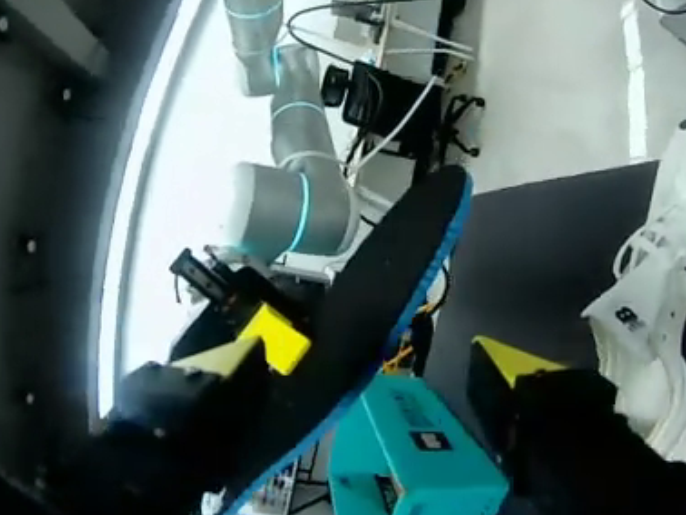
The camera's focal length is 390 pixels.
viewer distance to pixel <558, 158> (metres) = 1.5
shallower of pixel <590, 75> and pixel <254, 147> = pixel <590, 75>
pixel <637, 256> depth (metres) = 0.2
